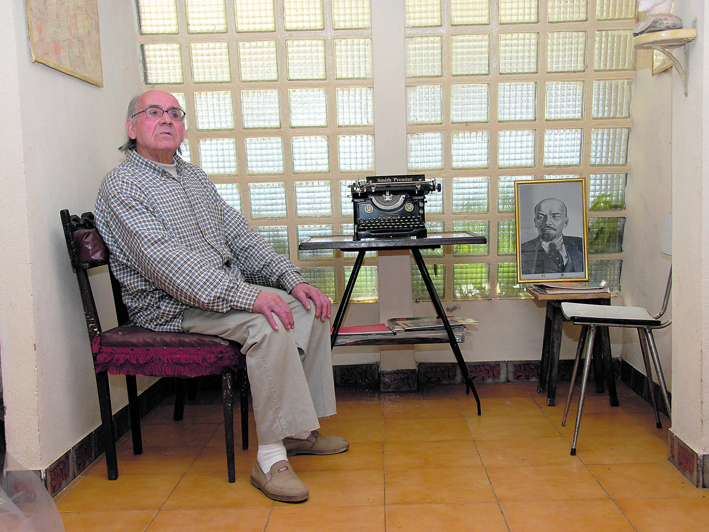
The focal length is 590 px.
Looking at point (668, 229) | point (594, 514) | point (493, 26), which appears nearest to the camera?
point (594, 514)

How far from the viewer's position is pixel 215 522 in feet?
6.76

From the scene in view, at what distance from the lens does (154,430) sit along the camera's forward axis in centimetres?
292

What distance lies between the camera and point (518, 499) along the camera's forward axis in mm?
2126

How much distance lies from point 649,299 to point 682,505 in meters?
1.35

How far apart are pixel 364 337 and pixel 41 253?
1464mm

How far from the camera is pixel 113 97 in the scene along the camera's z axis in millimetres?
2967

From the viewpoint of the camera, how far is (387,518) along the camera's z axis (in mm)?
2035

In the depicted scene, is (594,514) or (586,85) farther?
(586,85)

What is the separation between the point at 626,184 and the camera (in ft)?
10.9

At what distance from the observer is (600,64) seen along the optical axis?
10.6 feet

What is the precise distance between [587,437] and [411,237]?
1215mm

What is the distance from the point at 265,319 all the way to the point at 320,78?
1641 mm

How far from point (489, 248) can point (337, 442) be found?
1458 millimetres

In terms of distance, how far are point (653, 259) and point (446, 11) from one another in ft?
5.70

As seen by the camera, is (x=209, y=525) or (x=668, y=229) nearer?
(x=209, y=525)

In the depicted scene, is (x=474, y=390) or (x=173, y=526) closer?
(x=173, y=526)

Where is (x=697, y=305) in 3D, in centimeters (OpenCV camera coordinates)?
(125, 14, 211)

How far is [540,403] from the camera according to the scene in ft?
10.2

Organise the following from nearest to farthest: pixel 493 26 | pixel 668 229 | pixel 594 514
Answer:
pixel 594 514 → pixel 668 229 → pixel 493 26

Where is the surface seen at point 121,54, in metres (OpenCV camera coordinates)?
(-1.21, -1.10, 3.08)

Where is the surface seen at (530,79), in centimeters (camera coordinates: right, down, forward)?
(98, -103, 325)

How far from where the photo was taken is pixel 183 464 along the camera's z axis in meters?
2.53
